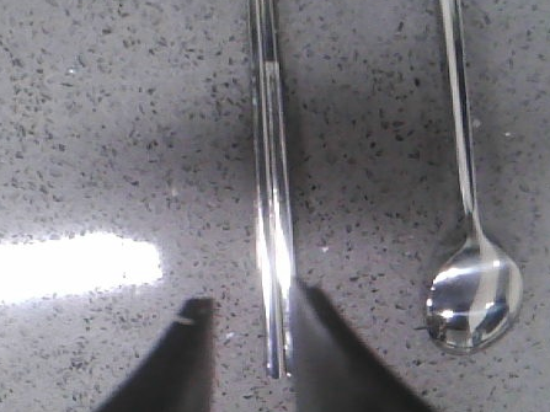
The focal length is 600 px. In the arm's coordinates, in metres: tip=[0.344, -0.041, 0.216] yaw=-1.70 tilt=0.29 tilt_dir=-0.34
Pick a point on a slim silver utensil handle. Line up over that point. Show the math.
Slim silver utensil handle: at (272, 209)
Spot straight below the gripper: (240, 243)
Error right in the picture ≈ 0.013 m
Error up in the picture ≈ 0.012 m
Picture right, in the arm's axes = (cos(yaw), sin(yaw)) = (cos(-1.70), sin(-1.70)) = (-0.129, -0.992)
Picture up, in the arm's axes = (-sin(yaw), cos(yaw)) = (0.992, -0.129)
Move = error right · picture right + error up · picture up = 0.013 · (-0.129, -0.992) + 0.012 · (0.992, -0.129) = (0.010, -0.014) m
Goal = tip + move = (0.344, -0.041) + (0.010, -0.014) = (0.354, -0.055) m
Length of the move = √(0.010² + (-0.014)²) = 0.017 m
Lined up before the move (within 0.02 m)? 0.017 < 0.02, so yes
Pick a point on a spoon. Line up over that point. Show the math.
Spoon: at (473, 304)
Spot straight below the gripper: (240, 243)
Error right in the picture ≈ 0.087 m
Error up in the picture ≈ -0.027 m
Picture right, in the arm's axes = (cos(yaw), sin(yaw)) = (cos(-1.70), sin(-1.70)) = (-0.129, -0.992)
Picture up, in the arm's axes = (-sin(yaw), cos(yaw)) = (0.992, -0.129)
Move = error right · picture right + error up · picture up = 0.087 · (-0.129, -0.992) + (-0.027) · (0.992, -0.129) = (-0.038, -0.083) m
Goal = tip + move = (0.344, -0.041) + (-0.038, -0.083) = (0.306, -0.124) m
Length of the move = √((-0.038)² + (-0.083)²) = 0.091 m
Lined up before the move (within 0.02 m)? 0.091 ≥ 0.02, so no
